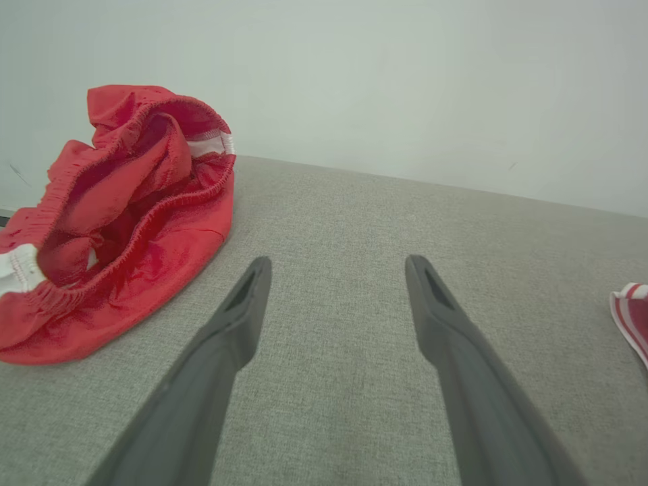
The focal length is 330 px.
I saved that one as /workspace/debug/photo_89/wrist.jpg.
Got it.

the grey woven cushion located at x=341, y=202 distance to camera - 13.8 in
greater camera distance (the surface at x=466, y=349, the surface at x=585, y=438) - the surface at x=585, y=438
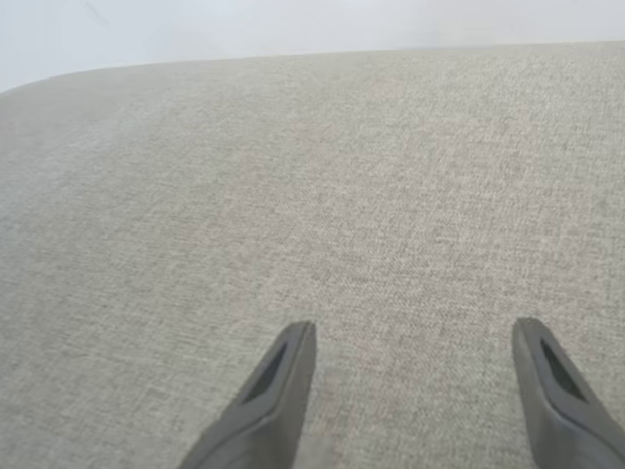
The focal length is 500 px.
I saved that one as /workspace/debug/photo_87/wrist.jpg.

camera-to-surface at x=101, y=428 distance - 5.0 in
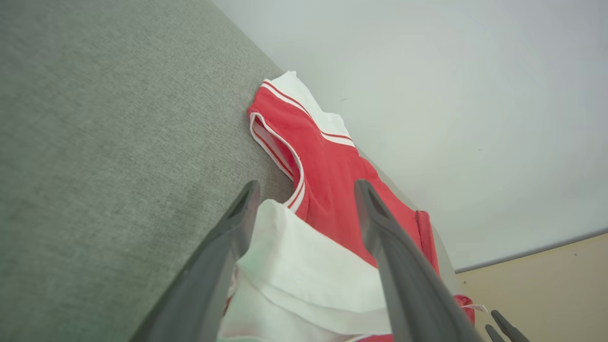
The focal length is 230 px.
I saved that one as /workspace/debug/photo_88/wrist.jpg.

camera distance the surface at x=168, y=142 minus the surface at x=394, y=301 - 2.6 in
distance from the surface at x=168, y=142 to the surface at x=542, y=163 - 37.4 in
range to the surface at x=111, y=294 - 3.5 in
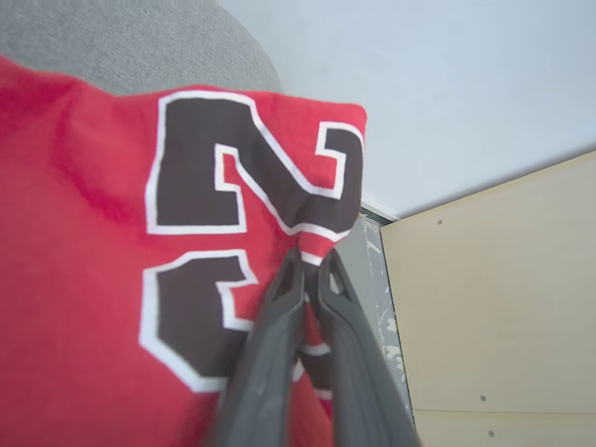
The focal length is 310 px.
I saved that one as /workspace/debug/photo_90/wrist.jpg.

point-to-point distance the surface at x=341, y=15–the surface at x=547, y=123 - 18.3 in
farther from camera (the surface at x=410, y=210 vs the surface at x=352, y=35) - the surface at x=410, y=210
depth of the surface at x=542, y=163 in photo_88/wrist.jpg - 25.9 in
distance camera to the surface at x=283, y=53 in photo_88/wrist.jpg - 17.9 in
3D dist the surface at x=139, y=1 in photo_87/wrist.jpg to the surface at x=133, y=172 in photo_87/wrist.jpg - 20.4 in
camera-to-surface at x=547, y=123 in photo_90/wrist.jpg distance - 22.3 in
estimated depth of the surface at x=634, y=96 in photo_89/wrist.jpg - 19.5 in
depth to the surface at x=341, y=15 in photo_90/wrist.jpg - 16.4 in
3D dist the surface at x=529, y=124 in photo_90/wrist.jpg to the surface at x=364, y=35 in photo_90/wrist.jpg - 15.7 in
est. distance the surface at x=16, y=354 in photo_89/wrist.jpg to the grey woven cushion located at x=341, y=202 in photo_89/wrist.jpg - 10.9 in
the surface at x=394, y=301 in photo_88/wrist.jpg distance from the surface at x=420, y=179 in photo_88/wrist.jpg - 29.0 in
